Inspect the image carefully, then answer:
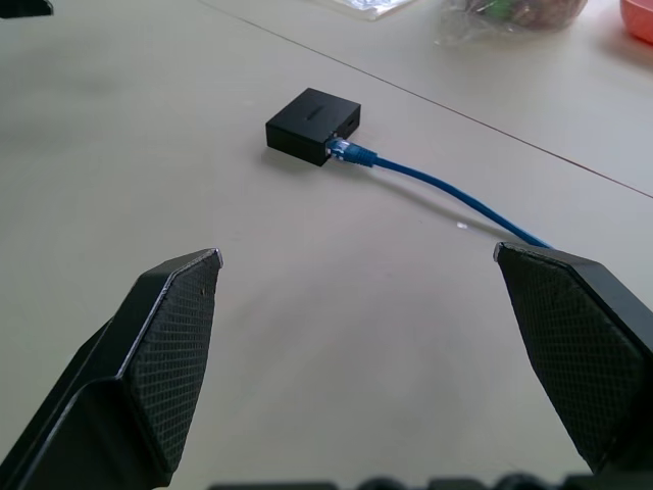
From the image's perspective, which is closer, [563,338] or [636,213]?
[563,338]

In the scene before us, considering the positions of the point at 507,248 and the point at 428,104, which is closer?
the point at 507,248

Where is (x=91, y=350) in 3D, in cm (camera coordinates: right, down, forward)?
(-3.5, 1.6, 6.1)

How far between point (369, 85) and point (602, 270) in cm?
29.5

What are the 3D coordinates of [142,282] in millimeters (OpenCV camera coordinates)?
(-33, 7, 73)

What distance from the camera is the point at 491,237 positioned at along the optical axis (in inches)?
8.69

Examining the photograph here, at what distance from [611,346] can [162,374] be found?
7.2 centimetres

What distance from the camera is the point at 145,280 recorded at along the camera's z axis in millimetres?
74

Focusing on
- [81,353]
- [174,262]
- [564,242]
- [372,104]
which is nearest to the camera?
[81,353]

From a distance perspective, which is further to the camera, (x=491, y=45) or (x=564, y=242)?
(x=491, y=45)

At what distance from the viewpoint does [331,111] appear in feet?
0.882

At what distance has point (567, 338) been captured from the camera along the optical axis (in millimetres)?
73

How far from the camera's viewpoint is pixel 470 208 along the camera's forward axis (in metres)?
0.238

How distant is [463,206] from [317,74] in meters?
0.185

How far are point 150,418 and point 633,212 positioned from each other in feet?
0.921

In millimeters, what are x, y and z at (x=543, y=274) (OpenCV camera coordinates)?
(45, 6, 82)

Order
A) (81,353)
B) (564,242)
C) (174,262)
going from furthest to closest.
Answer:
(564,242), (174,262), (81,353)

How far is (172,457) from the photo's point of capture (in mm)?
68

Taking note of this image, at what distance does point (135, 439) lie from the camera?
0.063 metres

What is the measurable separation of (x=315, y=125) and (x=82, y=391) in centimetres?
22.8

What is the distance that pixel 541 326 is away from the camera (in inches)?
3.24

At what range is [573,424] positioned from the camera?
0.072 m

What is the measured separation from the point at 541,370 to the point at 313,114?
0.221 meters
